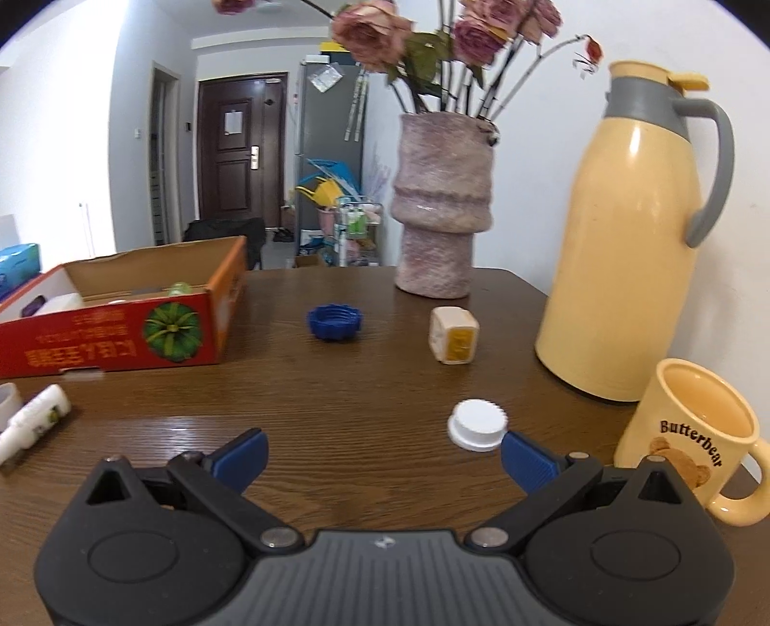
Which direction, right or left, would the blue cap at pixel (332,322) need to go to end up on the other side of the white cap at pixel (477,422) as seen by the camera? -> right
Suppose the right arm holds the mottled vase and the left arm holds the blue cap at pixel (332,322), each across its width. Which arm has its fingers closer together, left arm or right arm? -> left arm
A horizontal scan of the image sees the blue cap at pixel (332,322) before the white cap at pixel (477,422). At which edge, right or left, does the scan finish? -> right
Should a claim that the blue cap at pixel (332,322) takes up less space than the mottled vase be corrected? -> no
